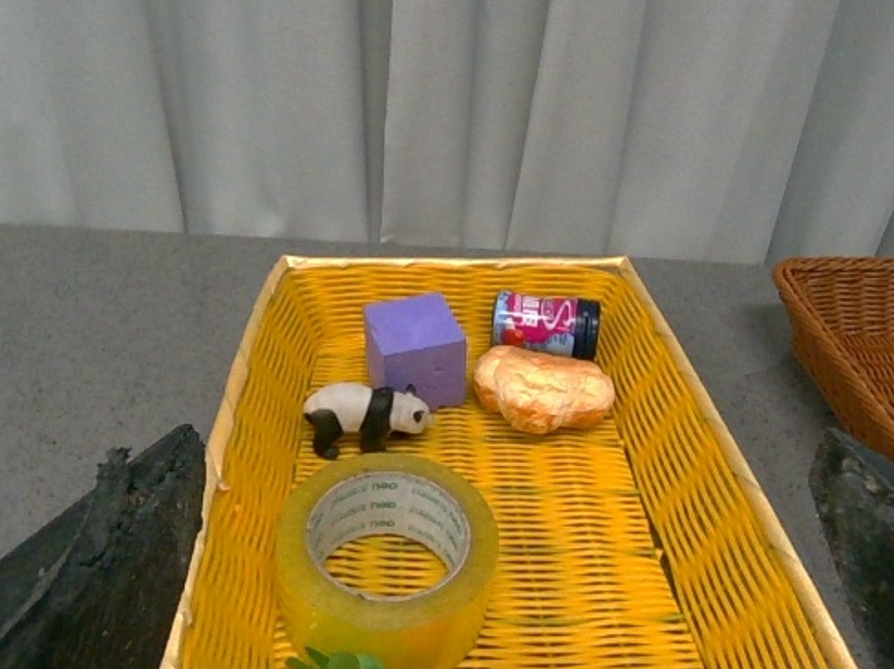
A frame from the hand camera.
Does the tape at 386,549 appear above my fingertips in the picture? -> No.
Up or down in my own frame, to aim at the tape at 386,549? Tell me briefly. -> Down from the camera's view.
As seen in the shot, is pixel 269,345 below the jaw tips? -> No.
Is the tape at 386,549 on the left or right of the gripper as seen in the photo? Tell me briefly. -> Left, that's it.
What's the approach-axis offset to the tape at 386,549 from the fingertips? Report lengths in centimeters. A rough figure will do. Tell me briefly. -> Still 21cm.
